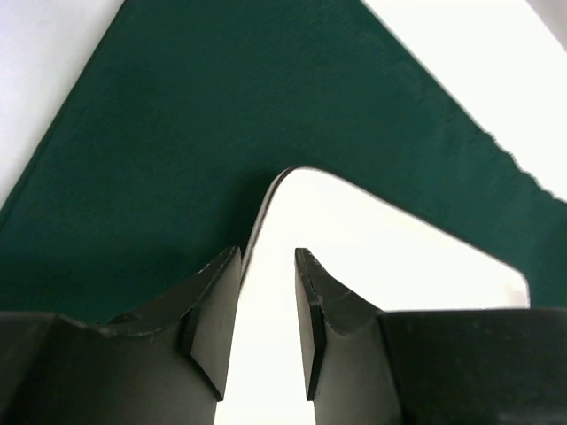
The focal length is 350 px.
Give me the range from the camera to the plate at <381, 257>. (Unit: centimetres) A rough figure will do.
23 cm
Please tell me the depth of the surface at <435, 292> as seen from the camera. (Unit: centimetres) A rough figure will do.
26 cm
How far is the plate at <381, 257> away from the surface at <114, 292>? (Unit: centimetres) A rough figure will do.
16 cm
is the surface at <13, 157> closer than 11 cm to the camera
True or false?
False
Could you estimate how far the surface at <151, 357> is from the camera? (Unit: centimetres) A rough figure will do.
5 cm
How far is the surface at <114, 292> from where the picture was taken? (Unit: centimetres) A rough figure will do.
17 cm
